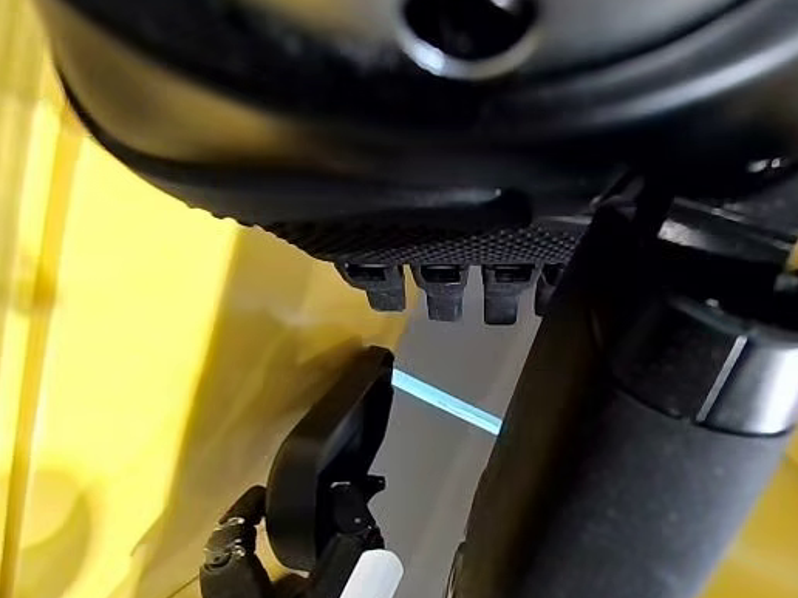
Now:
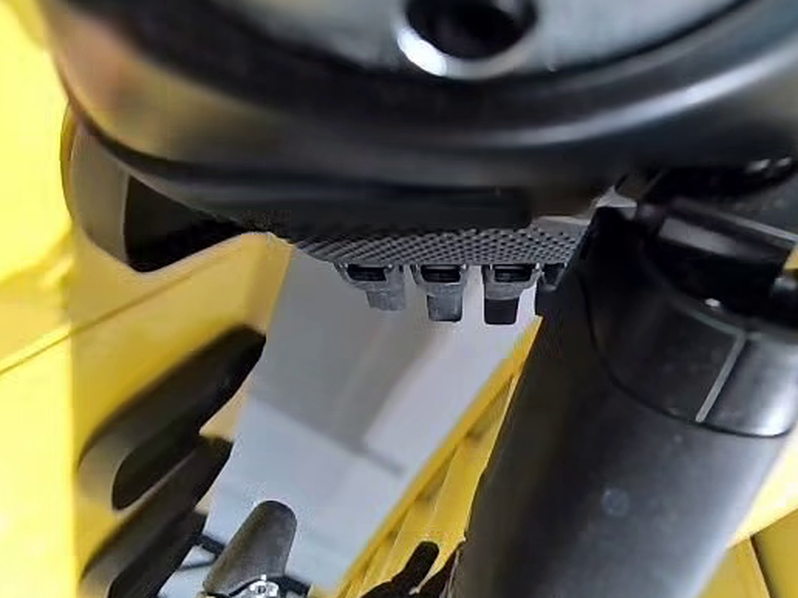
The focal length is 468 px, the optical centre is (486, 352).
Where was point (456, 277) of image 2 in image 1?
on the gripper
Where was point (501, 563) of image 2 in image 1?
on the gripper
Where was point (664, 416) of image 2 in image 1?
on the gripper
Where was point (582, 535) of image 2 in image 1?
on the gripper
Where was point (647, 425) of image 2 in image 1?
on the gripper
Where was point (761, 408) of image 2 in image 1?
on the gripper
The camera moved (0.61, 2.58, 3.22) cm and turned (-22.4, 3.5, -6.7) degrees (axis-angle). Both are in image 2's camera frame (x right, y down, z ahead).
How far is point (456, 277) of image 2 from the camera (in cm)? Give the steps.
Same point in image 1: it moves with the camera, so can't triangulate
Depth by eye ≈ 12.1 cm
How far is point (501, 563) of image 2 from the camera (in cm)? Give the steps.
Same point in image 1: it moves with the camera, so can't triangulate
Depth by eye ≈ 8.3 cm
